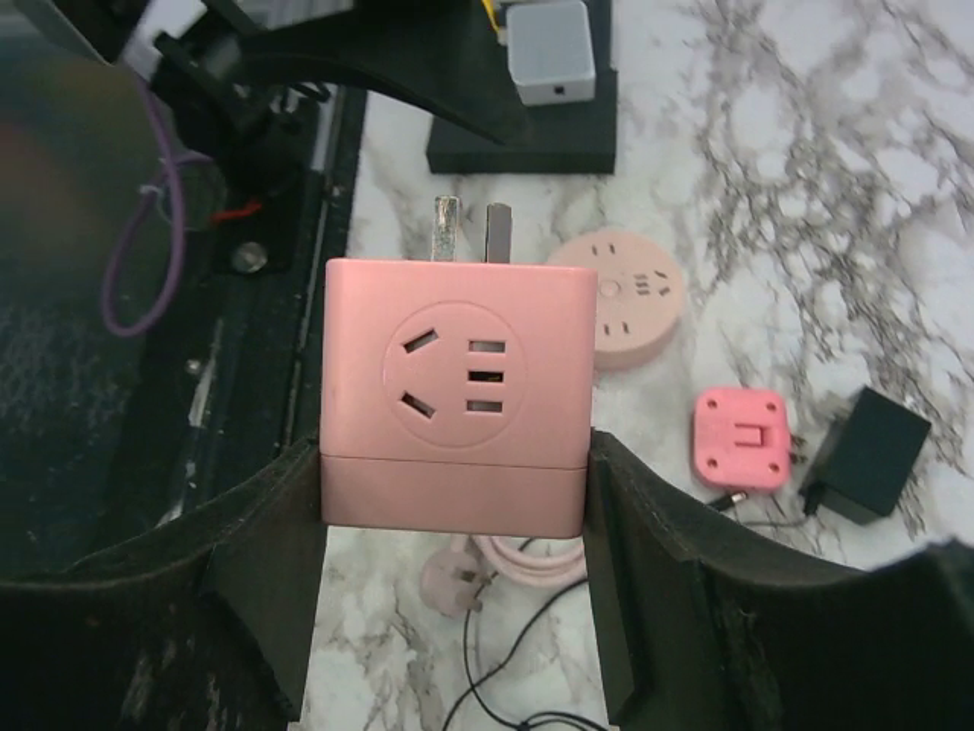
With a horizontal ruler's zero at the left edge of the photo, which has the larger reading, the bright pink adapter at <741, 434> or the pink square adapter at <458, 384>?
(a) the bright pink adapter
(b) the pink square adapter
(a)

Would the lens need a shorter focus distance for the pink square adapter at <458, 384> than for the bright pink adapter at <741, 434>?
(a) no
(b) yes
(b)

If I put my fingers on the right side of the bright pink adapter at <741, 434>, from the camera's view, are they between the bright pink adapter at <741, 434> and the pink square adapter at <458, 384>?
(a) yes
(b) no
(b)

